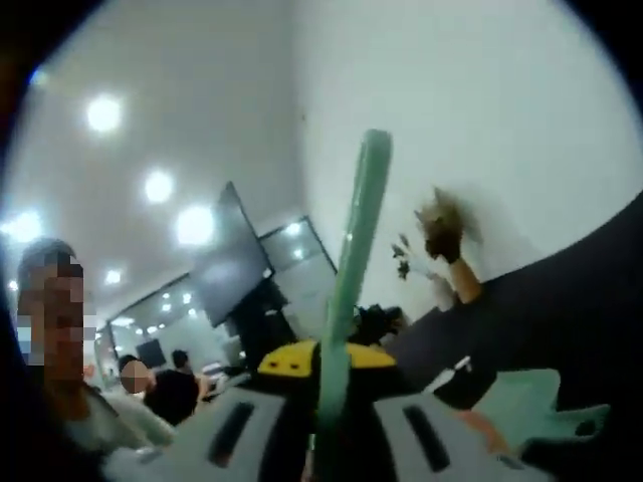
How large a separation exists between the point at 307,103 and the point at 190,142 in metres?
0.959

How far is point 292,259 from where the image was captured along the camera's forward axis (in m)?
2.817

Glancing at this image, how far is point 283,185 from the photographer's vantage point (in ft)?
7.500

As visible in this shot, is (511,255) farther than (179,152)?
No

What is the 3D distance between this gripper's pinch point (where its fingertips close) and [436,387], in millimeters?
277

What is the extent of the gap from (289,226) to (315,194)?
100.3 centimetres

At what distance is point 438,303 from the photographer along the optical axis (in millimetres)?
657

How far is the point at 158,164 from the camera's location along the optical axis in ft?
3.959

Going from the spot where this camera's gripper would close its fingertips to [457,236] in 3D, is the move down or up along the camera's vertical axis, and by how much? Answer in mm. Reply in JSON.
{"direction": "up", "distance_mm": 74}

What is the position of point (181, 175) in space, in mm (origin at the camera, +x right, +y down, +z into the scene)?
(-1296, -587, 1445)

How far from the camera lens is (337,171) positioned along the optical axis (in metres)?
1.398

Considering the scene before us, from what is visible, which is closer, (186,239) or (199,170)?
(199,170)

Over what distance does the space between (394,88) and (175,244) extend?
2.607m

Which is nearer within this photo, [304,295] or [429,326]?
[429,326]

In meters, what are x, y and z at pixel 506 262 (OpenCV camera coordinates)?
(0.556, 0.063, 0.489)

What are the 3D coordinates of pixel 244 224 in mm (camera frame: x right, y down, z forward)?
(-258, -55, 603)

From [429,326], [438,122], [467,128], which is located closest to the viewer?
[467,128]

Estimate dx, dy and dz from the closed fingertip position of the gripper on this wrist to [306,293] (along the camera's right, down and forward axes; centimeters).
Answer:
(-30.4, 60.3, 251.9)

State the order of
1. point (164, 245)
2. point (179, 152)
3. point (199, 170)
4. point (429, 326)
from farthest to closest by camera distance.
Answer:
point (164, 245), point (199, 170), point (179, 152), point (429, 326)

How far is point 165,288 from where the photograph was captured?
2.568m

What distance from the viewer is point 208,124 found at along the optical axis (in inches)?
48.22

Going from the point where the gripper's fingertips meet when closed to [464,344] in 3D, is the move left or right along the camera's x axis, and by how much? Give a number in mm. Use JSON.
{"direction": "right", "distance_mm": 264}

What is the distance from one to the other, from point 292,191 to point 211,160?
1.106 m

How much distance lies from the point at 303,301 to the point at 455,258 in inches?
89.28

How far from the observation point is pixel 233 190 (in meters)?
0.628

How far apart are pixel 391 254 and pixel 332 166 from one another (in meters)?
0.739

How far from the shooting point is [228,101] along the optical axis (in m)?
1.163
